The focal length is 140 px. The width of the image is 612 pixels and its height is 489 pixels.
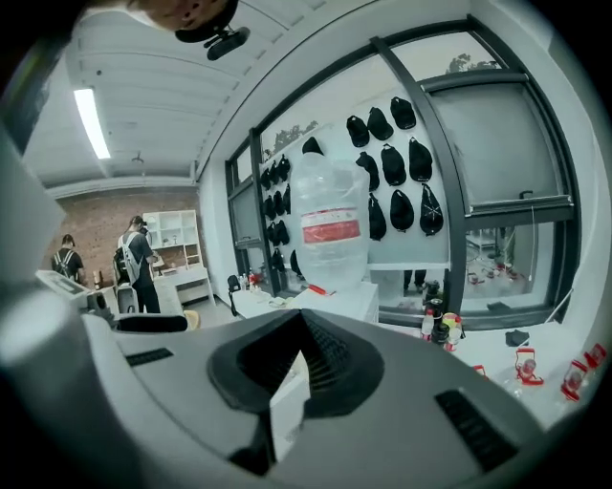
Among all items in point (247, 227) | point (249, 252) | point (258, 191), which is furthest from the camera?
point (249, 252)

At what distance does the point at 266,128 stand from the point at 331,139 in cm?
107.4

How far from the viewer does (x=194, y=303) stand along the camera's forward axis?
246.6 cm

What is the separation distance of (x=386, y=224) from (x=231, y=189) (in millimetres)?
2375

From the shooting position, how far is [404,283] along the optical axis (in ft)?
2.940

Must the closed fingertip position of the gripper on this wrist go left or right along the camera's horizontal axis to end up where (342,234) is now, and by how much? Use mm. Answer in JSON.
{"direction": "right", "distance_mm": 125}

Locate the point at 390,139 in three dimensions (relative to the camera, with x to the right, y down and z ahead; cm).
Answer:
(55.0, -64.9, 74.1)

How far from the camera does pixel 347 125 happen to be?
863mm

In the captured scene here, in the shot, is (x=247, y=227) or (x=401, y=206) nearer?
(x=401, y=206)

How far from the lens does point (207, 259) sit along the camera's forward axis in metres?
2.772

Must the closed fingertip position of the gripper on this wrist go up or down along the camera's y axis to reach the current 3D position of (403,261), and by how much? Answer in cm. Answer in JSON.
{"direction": "down", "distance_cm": 8.5}

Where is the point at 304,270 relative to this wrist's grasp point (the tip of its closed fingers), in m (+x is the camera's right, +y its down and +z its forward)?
(0.004, 0.066, 0.445)

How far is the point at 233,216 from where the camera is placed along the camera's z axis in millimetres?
2210

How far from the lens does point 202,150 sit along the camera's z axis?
6.771 ft

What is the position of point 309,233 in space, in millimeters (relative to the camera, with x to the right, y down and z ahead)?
(13, -22, 469)

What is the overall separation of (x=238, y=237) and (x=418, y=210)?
228.1 centimetres

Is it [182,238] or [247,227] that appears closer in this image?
[247,227]

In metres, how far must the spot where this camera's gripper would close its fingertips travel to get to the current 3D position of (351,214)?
0.402

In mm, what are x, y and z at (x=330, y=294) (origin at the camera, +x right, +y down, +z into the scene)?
(91, 198, 501)

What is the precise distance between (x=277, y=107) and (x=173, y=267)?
125.61 inches

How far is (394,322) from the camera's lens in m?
0.824

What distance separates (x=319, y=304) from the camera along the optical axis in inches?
18.67

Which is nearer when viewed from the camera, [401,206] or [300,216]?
[300,216]

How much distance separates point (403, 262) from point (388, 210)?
352mm

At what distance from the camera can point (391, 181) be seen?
2.568 feet

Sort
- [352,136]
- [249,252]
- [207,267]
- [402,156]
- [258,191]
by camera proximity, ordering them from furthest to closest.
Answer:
[207,267], [249,252], [258,191], [352,136], [402,156]

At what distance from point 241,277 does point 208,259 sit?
4.138 ft
